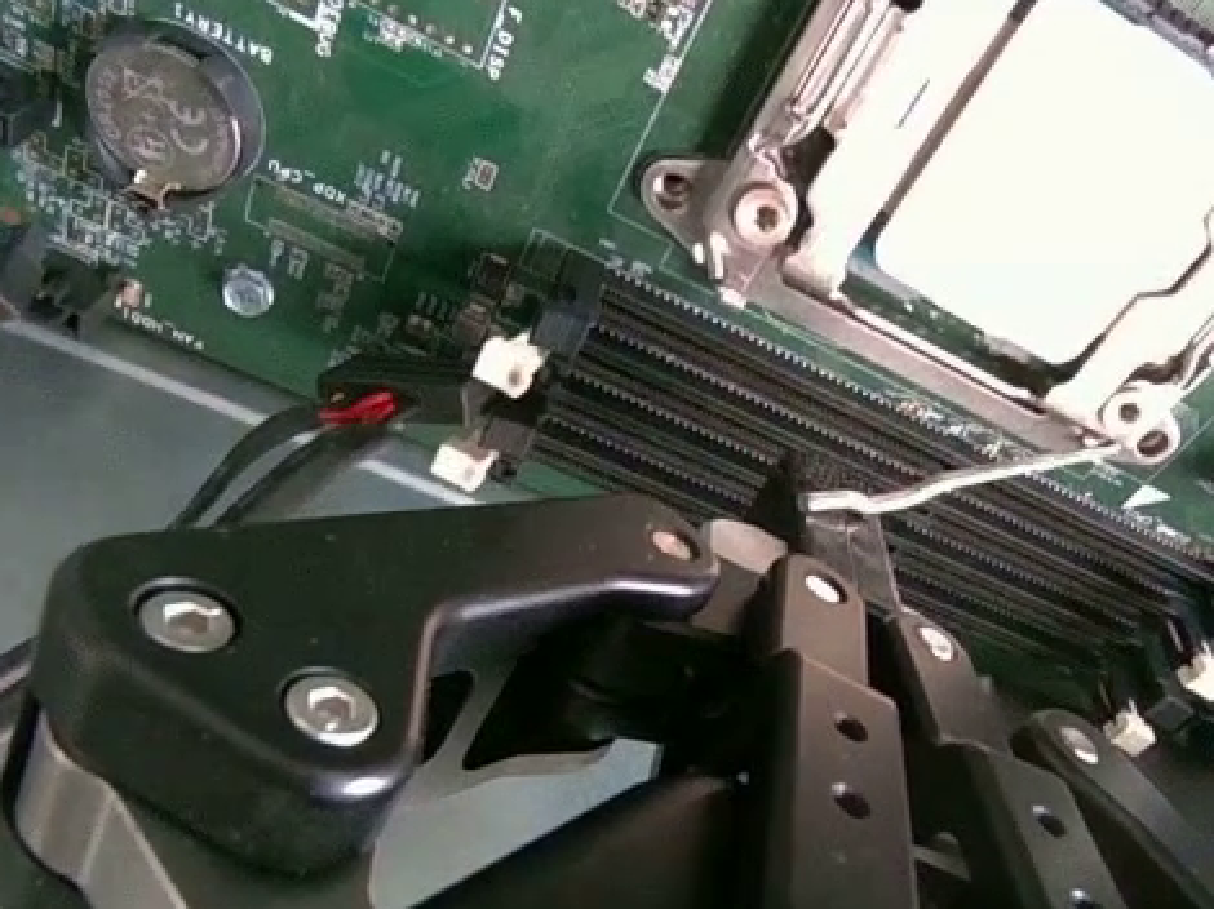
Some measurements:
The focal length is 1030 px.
Input: Depth estimate for the coin battery, please. I need it in centimeters. Format: JSON
Output: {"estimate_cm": 13.6}
Input: how wide the coin battery is? I need it in centimeters. Format: JSON
Output: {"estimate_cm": 2.3}
Input: How far is the cpu cover from where the picture was taken? I need it in centimeters. Format: JSON
Output: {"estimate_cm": 13.6}
